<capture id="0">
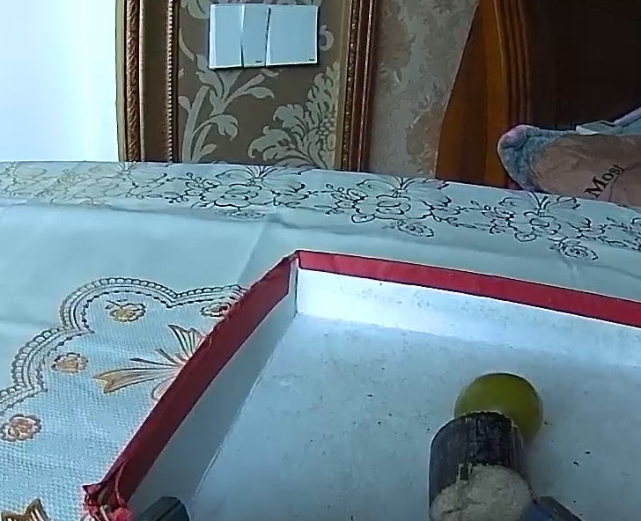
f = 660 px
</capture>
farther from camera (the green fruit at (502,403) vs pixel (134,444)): the green fruit at (502,403)
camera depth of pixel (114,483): 176 millimeters
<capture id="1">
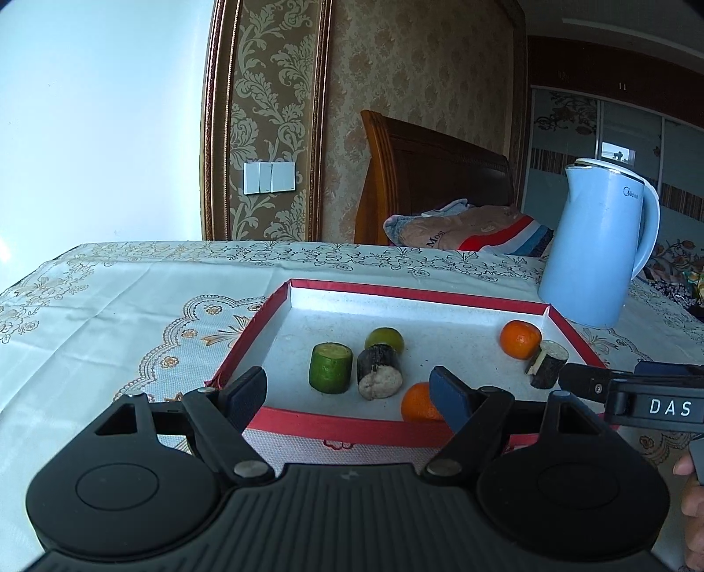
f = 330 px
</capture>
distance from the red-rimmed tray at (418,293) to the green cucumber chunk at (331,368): 157 millimeters
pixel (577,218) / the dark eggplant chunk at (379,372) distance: 361 millimeters
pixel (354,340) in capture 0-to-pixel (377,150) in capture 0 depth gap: 837 millimeters
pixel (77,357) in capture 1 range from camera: 234 millimeters
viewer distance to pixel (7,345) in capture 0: 299 millimeters
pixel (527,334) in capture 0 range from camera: 312 millimeters
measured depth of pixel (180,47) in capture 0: 814 millimeters
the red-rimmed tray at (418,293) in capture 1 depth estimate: 354 millimeters
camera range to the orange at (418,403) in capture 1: 195 millimeters
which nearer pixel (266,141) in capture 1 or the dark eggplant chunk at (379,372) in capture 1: the dark eggplant chunk at (379,372) in capture 1
